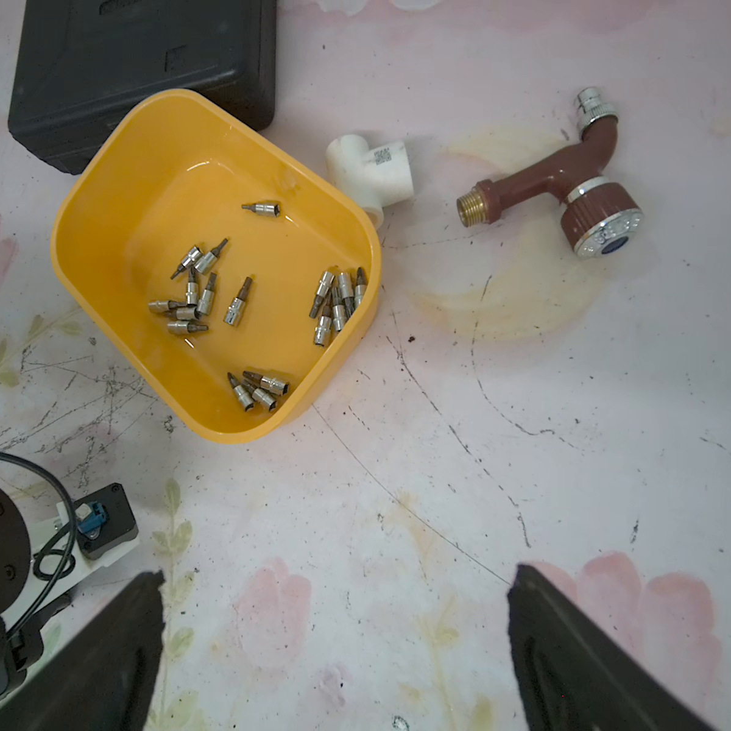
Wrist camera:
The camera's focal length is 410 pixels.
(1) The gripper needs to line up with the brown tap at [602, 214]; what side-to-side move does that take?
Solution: Approximately 6.1 inches right.
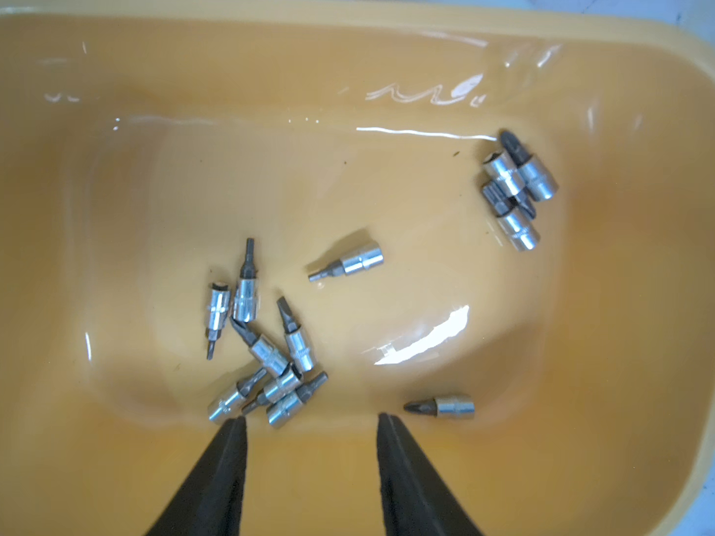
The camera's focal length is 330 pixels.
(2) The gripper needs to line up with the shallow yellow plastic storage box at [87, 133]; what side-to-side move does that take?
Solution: Approximately 3.5 inches left.
